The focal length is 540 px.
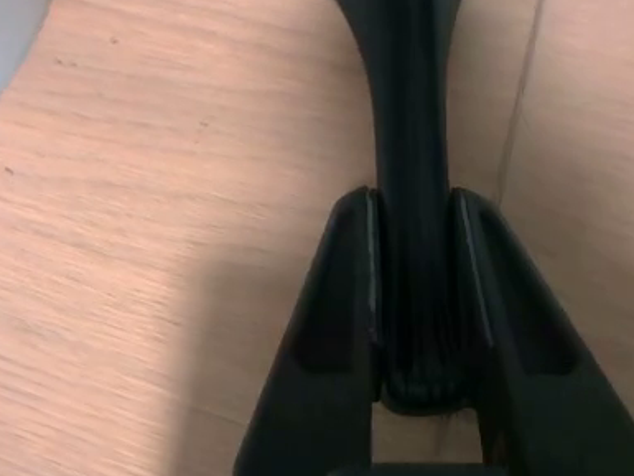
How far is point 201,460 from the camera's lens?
0.447 ft

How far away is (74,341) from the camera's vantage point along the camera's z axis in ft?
0.494

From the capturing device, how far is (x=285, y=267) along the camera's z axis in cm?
15.0

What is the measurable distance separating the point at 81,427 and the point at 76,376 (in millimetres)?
13

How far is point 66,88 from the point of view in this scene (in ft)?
0.550

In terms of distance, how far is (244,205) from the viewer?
0.153 metres

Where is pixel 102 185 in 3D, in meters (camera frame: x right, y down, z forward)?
(-0.061, -0.015, 0.162)

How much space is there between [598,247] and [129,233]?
0.130m

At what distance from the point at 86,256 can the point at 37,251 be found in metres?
0.014

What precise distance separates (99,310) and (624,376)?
0.140 meters

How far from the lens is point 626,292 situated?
137mm

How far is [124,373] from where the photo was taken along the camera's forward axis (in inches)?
5.76

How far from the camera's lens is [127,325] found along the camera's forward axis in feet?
0.496

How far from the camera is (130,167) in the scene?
161 mm

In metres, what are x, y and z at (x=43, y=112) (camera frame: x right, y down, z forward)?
(-0.081, -0.037, 0.168)

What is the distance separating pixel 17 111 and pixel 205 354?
9.4 cm

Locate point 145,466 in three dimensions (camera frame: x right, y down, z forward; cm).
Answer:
(-4.1, 5.6, 13.8)

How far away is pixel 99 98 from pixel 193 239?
0.052 metres
